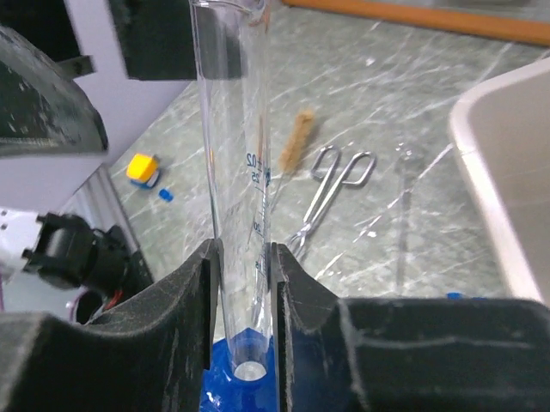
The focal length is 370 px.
**Question:** Would swinging the camera right bring the beige bin at pixel (534, 120) closer to the middle of the image?
**Answer:** yes

**Question:** Which way should the gripper drift, left or right, to steer clear of the yellow-and-blue block at pixel (141, 172)?
**Answer:** right

